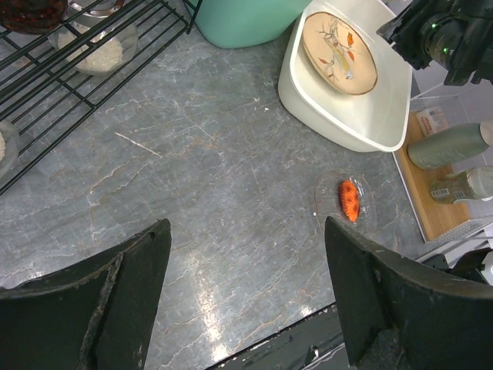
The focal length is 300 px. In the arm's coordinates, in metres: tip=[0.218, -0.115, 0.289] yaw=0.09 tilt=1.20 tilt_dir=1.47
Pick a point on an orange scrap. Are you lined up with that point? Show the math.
Orange scrap: pixel (348, 192)
Spot straight below the gripper: (154, 256)
Offset right in the picture ≈ 0.330 m
Offset up in the picture ≈ 0.121 m
Picture right, in the arm's axes = (cos(yaw), sin(yaw)) = (cos(0.09), sin(0.09)) = (0.996, 0.090)
Picture up, in the arm's axes = (-sin(yaw), cos(yaw)) = (-0.090, 0.996)
Move = offset right × picture right + offset up × picture up = 0.330 × (0.996, 0.090) + 0.121 × (-0.090, 0.996) = (0.318, 0.150) m
Target = tip + move = (0.218, -0.115) + (0.318, 0.150) = (0.536, 0.035) m
Distance to move = √(0.318² + 0.150²) = 0.352 m
Lined up (within 0.02 m)? 0.352 ≥ 0.02, so no
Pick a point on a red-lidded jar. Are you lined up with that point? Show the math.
Red-lidded jar: pixel (31, 17)
Spot straight below the gripper: (154, 256)
Offset right in the picture ≈ -0.135 m
Offset up in the picture ≈ 0.170 m
Picture right, in the arm's axes = (cos(yaw), sin(yaw)) = (cos(0.09), sin(0.09)) = (0.996, 0.090)
Picture up, in the arm's axes = (-sin(yaw), cos(yaw)) = (-0.090, 0.996)
Move = offset right × picture right + offset up × picture up = -0.135 × (0.996, 0.090) + 0.170 × (-0.090, 0.996) = (-0.150, 0.157) m
Target = tip + move = (0.218, -0.115) + (-0.150, 0.157) = (0.068, 0.042) m
Distance to move = √((-0.150)² + 0.157²) = 0.217 m
Lined up (within 0.02 m)? 0.217 ≥ 0.02, so no
